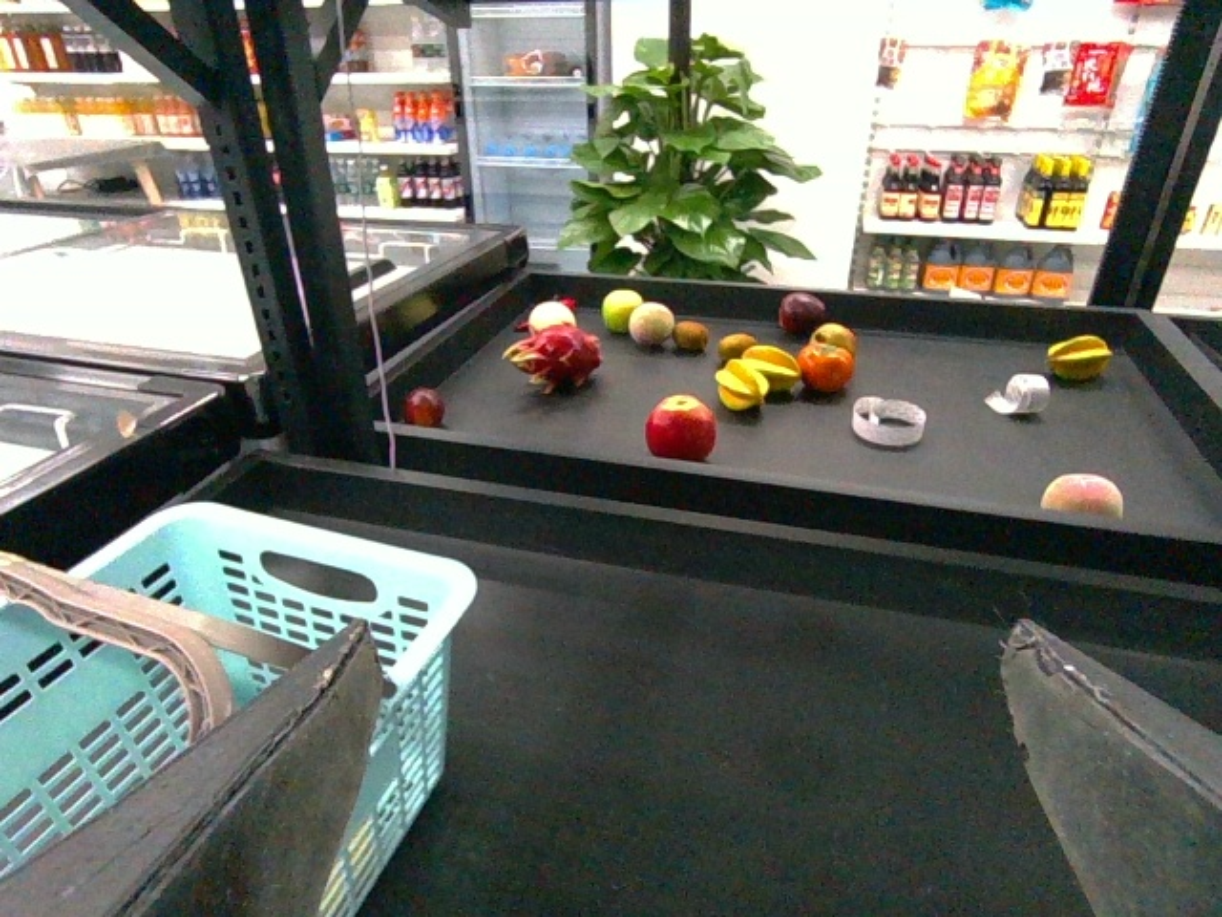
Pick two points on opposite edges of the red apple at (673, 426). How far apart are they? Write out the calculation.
Real size ~ 8.9 cm
Endpoints: (646, 426), (715, 426)
Size in the image = 715 - 646 = 69 px
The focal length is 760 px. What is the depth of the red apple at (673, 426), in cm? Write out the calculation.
Distance = focal length * real size / size in the image = 760 * 8.9 / 69 = 98.0 cm
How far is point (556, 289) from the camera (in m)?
1.56
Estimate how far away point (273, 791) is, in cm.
7.6
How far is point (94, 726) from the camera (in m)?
0.51
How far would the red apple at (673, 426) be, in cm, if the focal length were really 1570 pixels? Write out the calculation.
Distance = focal length * real size / size in the image = 1570 * 8.9 / 69 = 202.5 cm
